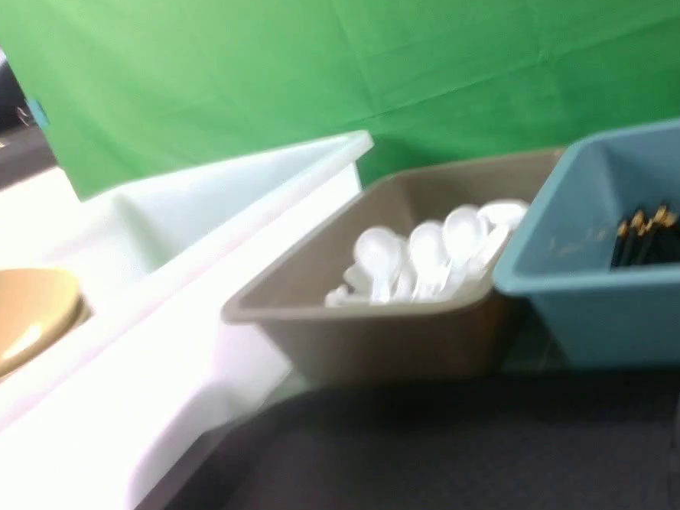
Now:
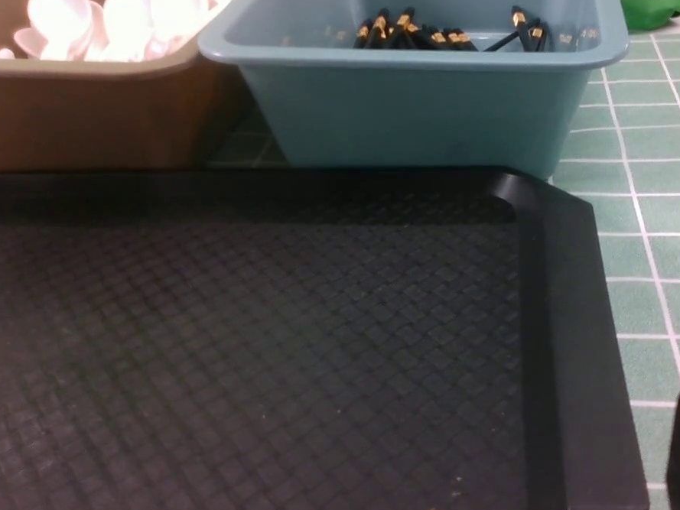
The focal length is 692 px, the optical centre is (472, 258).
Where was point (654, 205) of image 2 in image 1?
out of view
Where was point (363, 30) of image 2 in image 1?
[622, 229]
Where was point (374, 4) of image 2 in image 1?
[628, 200]
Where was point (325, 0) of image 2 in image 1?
[587, 208]
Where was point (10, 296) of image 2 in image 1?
[357, 503]
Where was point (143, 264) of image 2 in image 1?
[458, 470]
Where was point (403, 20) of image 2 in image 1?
[660, 213]
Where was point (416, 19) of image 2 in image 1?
[672, 209]
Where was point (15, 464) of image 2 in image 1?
out of view
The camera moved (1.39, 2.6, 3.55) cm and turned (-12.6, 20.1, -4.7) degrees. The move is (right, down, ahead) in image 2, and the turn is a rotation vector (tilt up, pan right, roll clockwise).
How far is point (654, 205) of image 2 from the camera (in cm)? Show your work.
Same point in image 1: out of view, so can't triangulate
Depth by eye: about 40.8 cm
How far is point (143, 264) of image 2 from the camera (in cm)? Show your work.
Same point in image 1: (458, 470)
Lens distortion: small
Corrected for the turn = (458, 470) rotated by (12.6, -20.1, 4.7) degrees = (196, 308)
Shift in x = 196 - 143 = 53 px
Pixels from centre = 196 - 472 = -276 px
Depth = (focal length * move right - pixels from centre * move ahead) / shift = (692 * 1.39 - (-276) * 3.55) / 53 = (961.88 - (-979.8)) / 53 = 1941.68 / 53 = 36.6 cm
